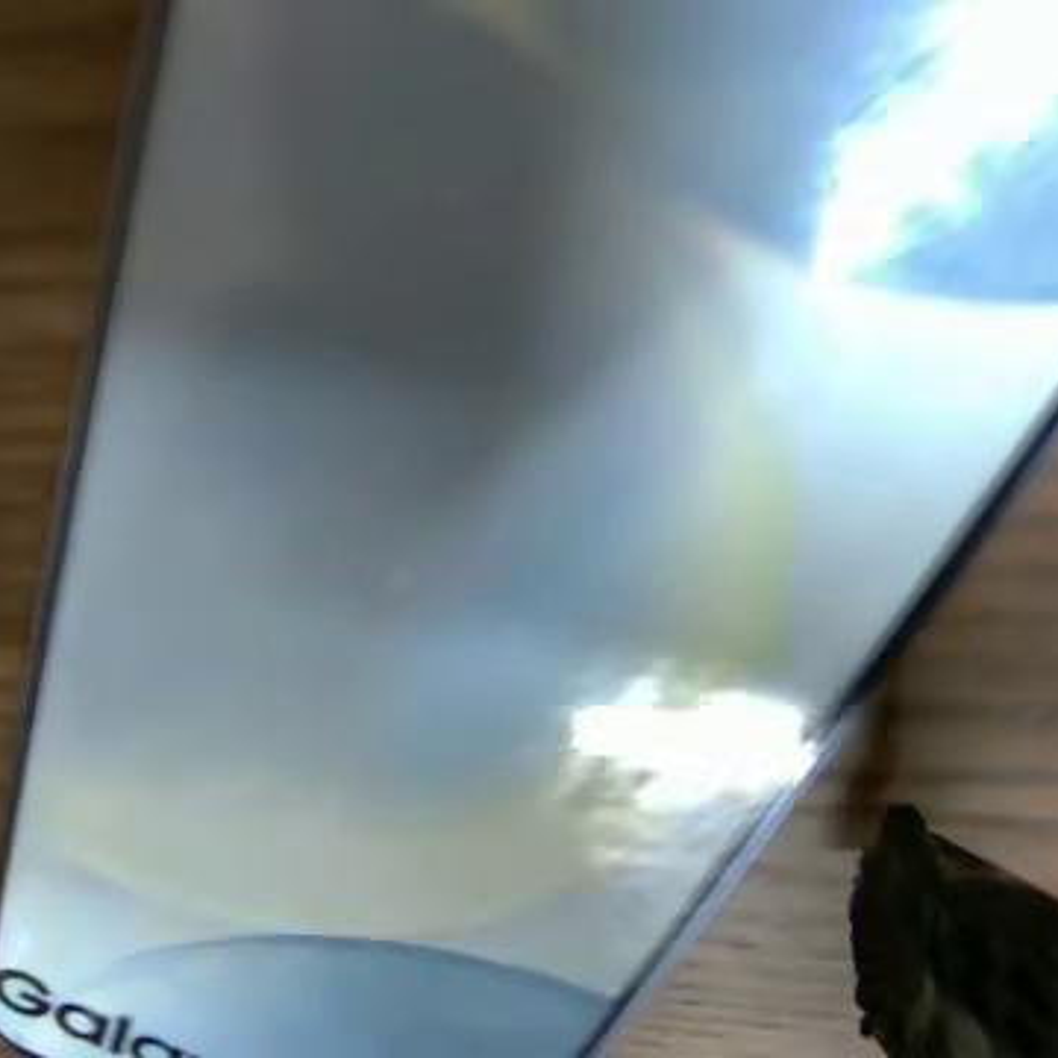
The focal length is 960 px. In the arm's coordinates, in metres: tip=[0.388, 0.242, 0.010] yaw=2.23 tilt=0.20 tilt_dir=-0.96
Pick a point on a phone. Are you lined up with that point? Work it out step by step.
Phone: at (630, 298)
Spot straight below the gripper: (438, 773)
Gap right in the image ~ 0.016 m
Gap up in the image ~ 0.055 m
Image right, in the arm's axes = (cos(yaw), sin(yaw)) = (cos(2.23), sin(2.23)) = (-0.612, 0.790)
Image up, in the arm's axes = (-sin(yaw), cos(yaw)) = (-0.790, -0.612)
Move = gap right * image right + gap up * image up = 0.016 * (-0.612, 0.790) + 0.055 * (-0.790, -0.612) = (-0.053, -0.021) m
New position = tip + move = (0.388, 0.242) + (-0.053, -0.021) = (0.335, 0.221) m
Distance to move = sqrt((-0.053)**2 + (-0.021)**2) = 0.057 m
Lined up (within 0.02 m)? 0.057 >= 0.02, so no
